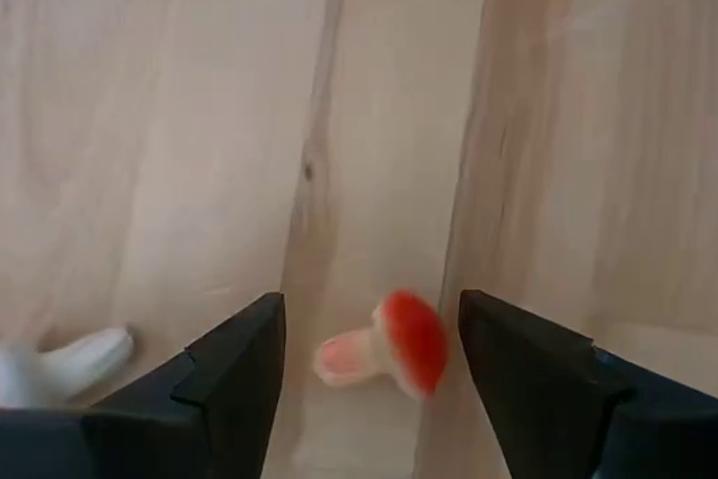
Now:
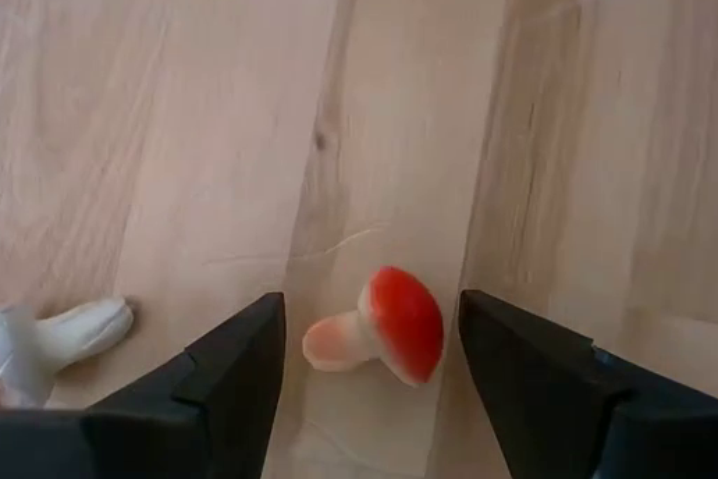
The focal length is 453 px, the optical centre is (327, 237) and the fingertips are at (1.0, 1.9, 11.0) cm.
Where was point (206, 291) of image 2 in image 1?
[204, 317]
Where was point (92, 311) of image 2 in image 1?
[96, 342]
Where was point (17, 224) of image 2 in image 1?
[12, 257]
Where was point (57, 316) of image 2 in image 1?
[61, 349]
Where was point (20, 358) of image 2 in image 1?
[29, 391]
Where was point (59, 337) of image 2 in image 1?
[65, 369]
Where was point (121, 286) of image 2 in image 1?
[120, 313]
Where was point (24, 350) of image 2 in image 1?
[32, 384]
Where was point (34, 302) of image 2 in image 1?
[32, 333]
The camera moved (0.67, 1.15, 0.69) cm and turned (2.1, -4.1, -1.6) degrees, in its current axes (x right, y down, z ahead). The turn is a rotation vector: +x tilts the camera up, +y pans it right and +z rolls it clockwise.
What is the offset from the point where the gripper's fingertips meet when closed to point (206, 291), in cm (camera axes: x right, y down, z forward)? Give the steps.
Same point in image 1: (204, 317)
Lens distortion: small
Without the rotation = (204, 317) rotated by (-2.1, 4.1, 1.6) degrees = (235, 330)
Parallax in y = 330 − 291 = 39 px
Pixels from centre = 330 − 237 = 93 px
Depth = (focal length × move down − pixels from centre × move ahead) / parallax = (453 × 1.15 − 93 × 0.69) / 39 = (520.95 − 64.17) / 39 = 456.78 / 39 = 11.7 cm
Right of the camera = (x − centre x) × depth / focal length = (206 − 327) × 11.7 / 453 = -3.1 cm
Down from the camera = (y − centre y) × depth / focal length = (291 − 237) × 11.7 / 453 = 1.4 cm
From the fingertips = (right, down, depth) − fingertips = (-3.1, 1.4, 11.7) − (1.0, 1.9, 11.0) = (-4.1, -0.5, 0.7) cm
Between the fingers? maybe
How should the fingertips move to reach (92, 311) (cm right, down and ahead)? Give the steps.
Same point in image 1: (96, 342)
Lens distortion: small
Without the rotation = (96, 342) rotated by (-2.1, 4.1, 1.6) degrees = (131, 350)
Parallax in x = 131 − 92 = 39 px
Pixels from centre = 131 − 327 = -196 px
Depth = (focal length × move right − pixels from centre × move ahead) / parallax = (453 × 0.67 − (-196) × 0.69) / 39 = (303.51 − (-135.24)) / 39 = 438.75 / 39 = 11.2 cm
Right of the camera = (x − centre x) × depth / focal length = (92 − 327) × 11.2 / 453 = -5.8 cm
Down from the camera = (y − centre y) × depth / focal length = (311 − 237) × 11.2 / 453 = 1.8 cm
From the fingertips = (right, down, depth) − fingertips = (-5.8, 1.8, 11.2) − (1.0, 1.9, 11.0) = (-6.8, -0.1, 0.2) cm
Between the fingers? no
